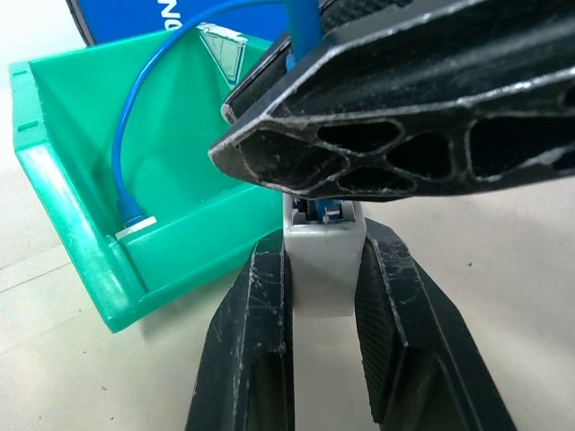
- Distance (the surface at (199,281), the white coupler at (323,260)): 67 mm
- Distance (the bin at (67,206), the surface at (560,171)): 124 mm
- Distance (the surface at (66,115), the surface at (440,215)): 213 mm
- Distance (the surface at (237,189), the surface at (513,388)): 107 mm
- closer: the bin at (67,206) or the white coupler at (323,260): the white coupler
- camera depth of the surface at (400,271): 68 mm
